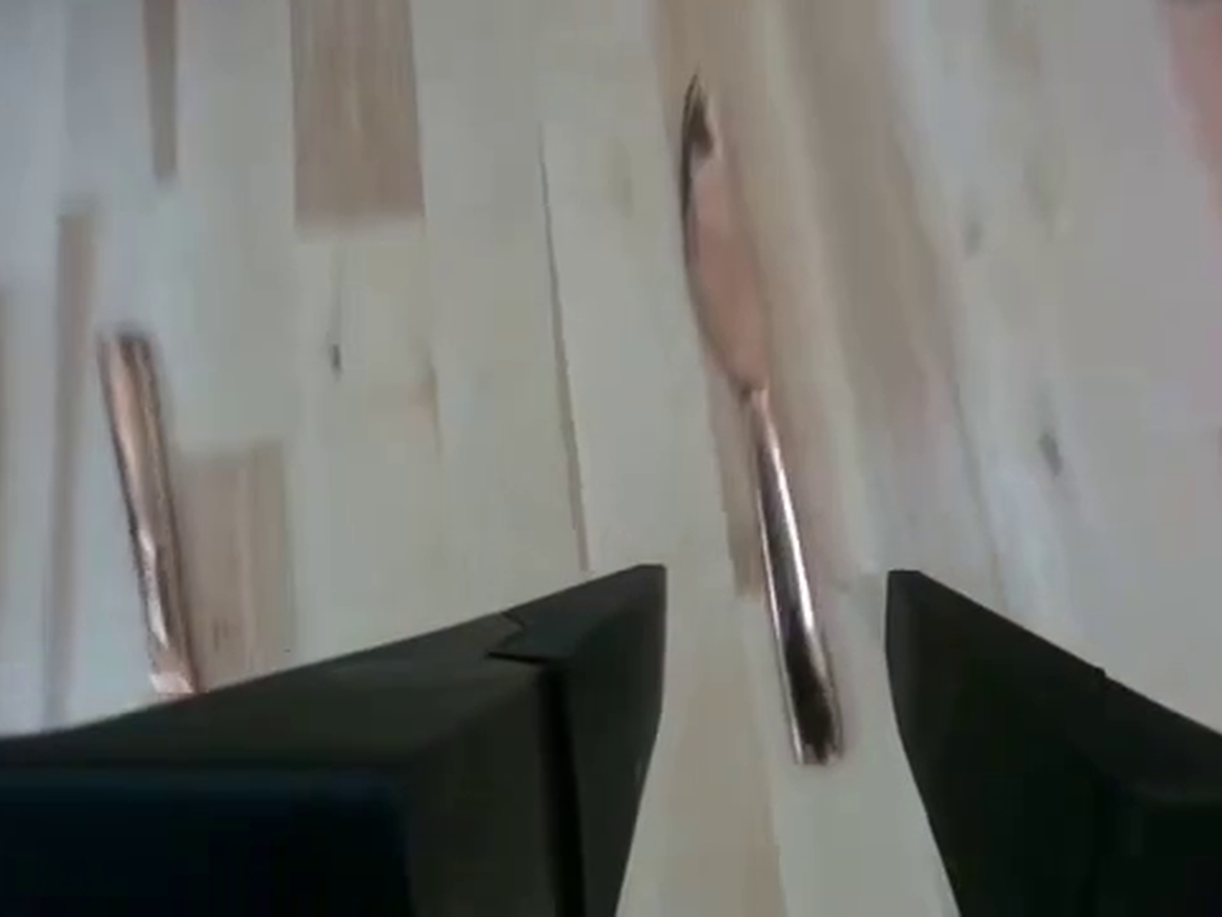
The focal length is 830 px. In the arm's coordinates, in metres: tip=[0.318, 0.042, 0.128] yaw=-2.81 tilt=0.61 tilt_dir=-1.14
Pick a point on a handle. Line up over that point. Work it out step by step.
Handle: at (803, 640)
Where the gripper would land: (765, 642)
Error right in the picture ≈ 0.011 m
Error up in the picture ≈ 0.001 m
Picture right, in the arm's axes = (cos(yaw), sin(yaw)) = (cos(-2.81), sin(-2.81)) = (-0.946, -0.326)
Picture up, in the arm's axes = (-sin(yaw), cos(yaw)) = (0.326, -0.946)
Move = error right × picture right + error up × picture up = 0.011 × (-0.946, -0.326) + 0.001 × (0.326, -0.946) = (-0.010, -0.005) m
Target = tip + move = (0.318, 0.042) + (-0.010, -0.005) = (0.308, 0.037) m
Distance to move = √((-0.010)² + (-0.005)²) = 0.011 m
Lined up before moving (within 0.02 m)? 0.011 < 0.02, so yes
